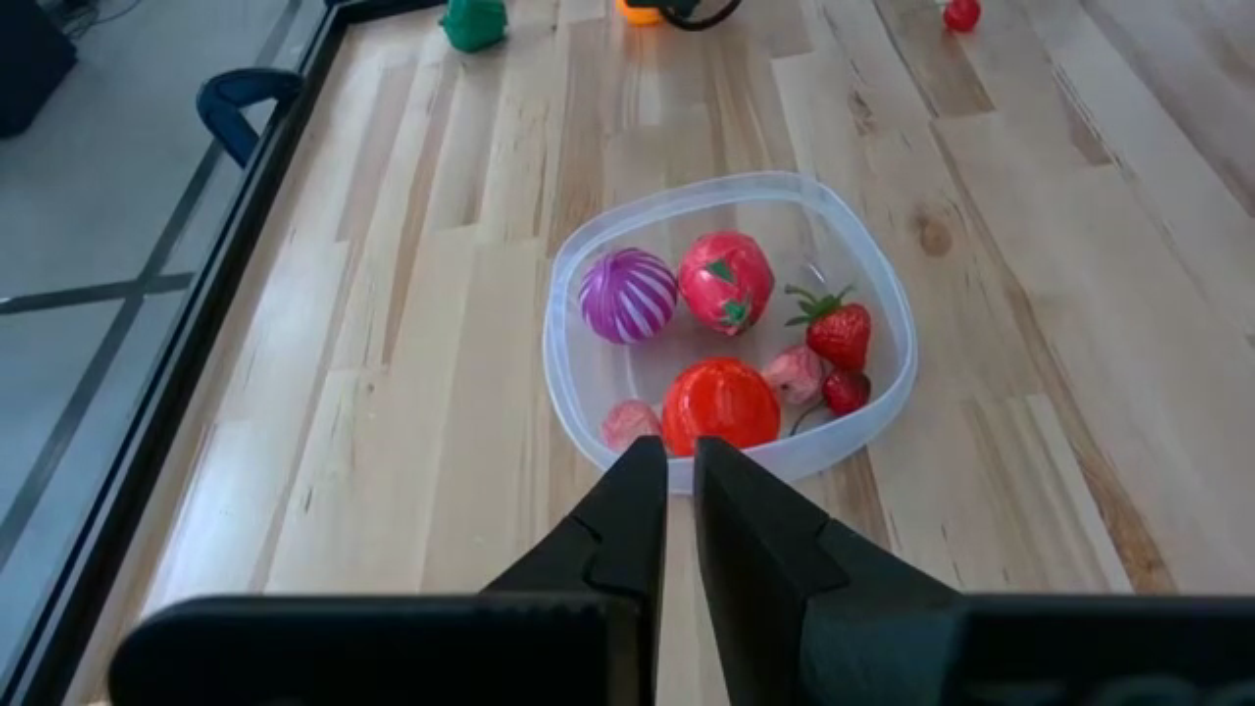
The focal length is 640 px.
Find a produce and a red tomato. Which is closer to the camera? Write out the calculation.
Produce: at (630, 281), depth ≈ 32.2 cm
Red tomato: at (720, 403), depth ≈ 29.0 cm
Depths: 29.0 < 32.2
Closer to the camera: red tomato
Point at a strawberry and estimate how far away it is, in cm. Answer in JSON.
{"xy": [838, 322], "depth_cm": 31.7}
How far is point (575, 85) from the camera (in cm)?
52.7
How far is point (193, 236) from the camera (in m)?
2.020
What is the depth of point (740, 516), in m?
0.077
